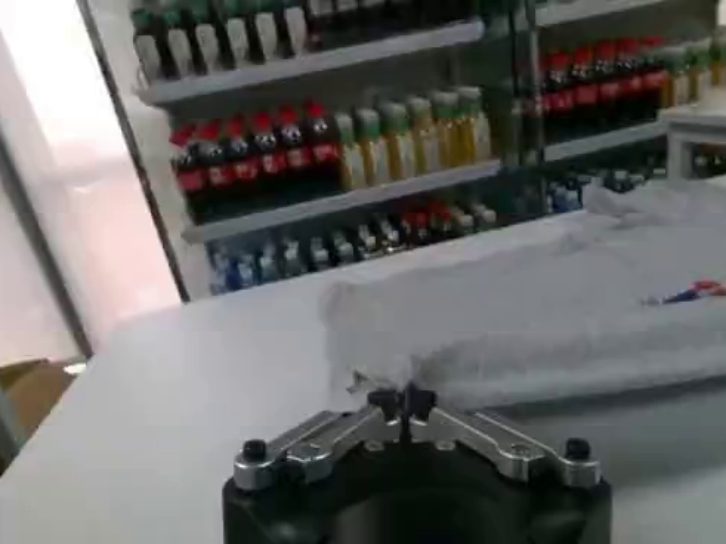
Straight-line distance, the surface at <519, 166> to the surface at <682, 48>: 0.63 metres.
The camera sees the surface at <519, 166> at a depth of 1.29 metres.
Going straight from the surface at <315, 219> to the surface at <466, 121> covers 0.54 metres.
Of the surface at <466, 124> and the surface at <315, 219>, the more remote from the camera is the surface at <315, 219>.
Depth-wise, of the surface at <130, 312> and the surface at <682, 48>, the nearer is the surface at <682, 48>.
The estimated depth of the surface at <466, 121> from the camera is 1.34 metres.
